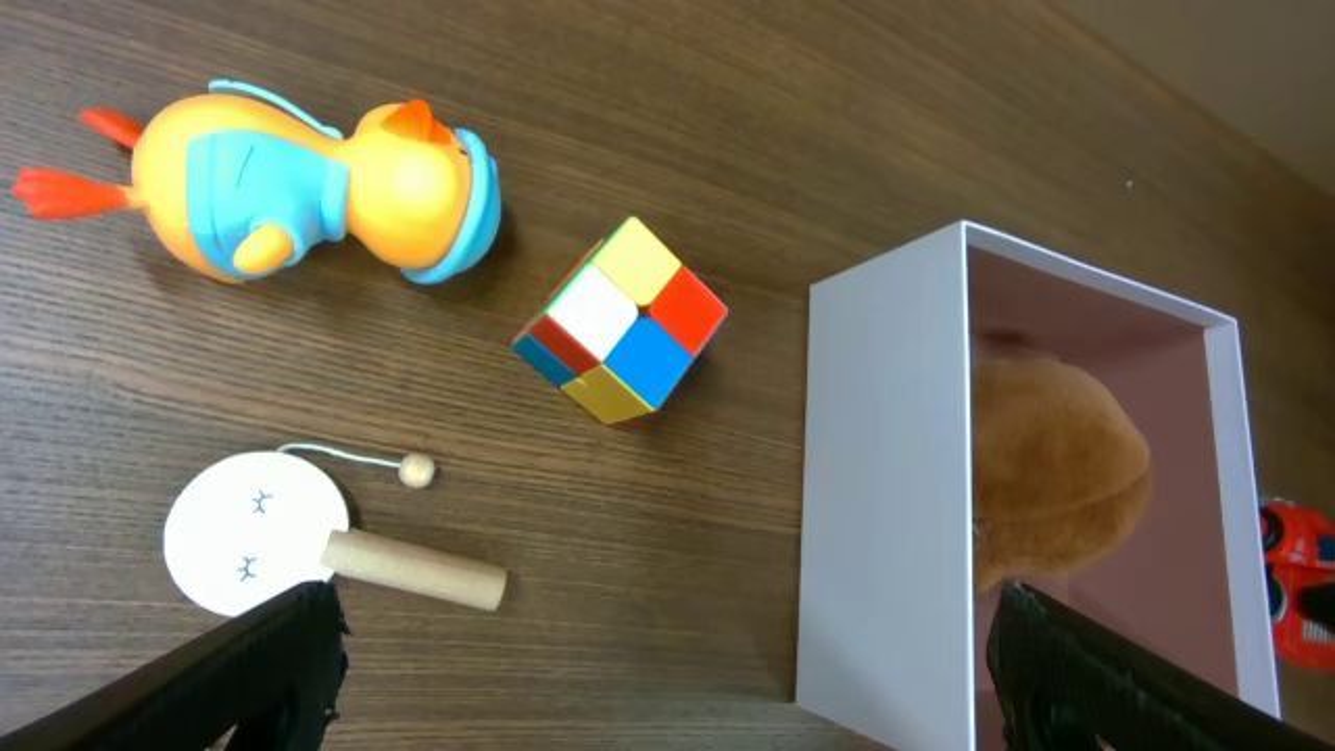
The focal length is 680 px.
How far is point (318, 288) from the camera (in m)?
0.237
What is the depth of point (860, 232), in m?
0.355
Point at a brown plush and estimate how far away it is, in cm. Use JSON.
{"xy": [1058, 441], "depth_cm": 27.0}
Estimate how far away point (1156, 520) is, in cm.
32.7
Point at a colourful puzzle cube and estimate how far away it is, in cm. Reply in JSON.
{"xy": [614, 341], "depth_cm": 22.7}
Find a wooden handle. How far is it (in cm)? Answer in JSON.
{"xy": [372, 560], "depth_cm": 21.6}
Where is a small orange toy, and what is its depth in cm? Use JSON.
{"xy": [253, 186], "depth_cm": 18.6}
